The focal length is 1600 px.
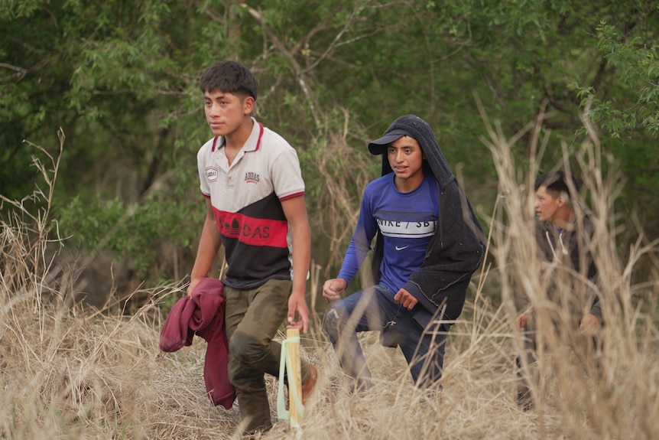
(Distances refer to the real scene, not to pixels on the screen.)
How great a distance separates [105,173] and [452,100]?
10726 mm

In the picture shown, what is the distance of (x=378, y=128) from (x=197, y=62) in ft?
6.98

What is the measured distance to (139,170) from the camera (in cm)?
2192

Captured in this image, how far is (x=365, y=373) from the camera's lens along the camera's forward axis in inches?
316

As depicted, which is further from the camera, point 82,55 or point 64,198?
point 64,198

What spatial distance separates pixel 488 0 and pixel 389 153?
17.6 ft

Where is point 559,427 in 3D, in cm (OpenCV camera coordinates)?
(96, 86, 664)

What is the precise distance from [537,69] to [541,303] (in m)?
9.47

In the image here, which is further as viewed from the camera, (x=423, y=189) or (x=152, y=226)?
(x=152, y=226)

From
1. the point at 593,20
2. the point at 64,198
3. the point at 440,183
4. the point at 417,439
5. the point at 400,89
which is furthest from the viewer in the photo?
the point at 64,198

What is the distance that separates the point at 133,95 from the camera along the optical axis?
60.1 ft

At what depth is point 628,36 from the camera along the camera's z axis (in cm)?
1187

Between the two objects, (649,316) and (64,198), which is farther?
(64,198)

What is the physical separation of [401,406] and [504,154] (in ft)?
4.72

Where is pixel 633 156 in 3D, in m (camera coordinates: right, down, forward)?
(3.09, -0.65, 16.28)

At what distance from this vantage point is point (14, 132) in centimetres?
1716

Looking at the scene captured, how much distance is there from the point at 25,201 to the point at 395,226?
36.2 feet

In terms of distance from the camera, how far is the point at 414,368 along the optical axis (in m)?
8.30

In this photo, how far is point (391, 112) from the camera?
15867 millimetres

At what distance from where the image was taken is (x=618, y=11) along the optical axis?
12.5 m

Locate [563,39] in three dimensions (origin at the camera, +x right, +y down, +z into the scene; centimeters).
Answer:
(215, -166, 1472)

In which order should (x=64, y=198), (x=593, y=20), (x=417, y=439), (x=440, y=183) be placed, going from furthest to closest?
(x=64, y=198) > (x=593, y=20) > (x=440, y=183) > (x=417, y=439)

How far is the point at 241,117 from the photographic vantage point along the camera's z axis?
7.96 metres
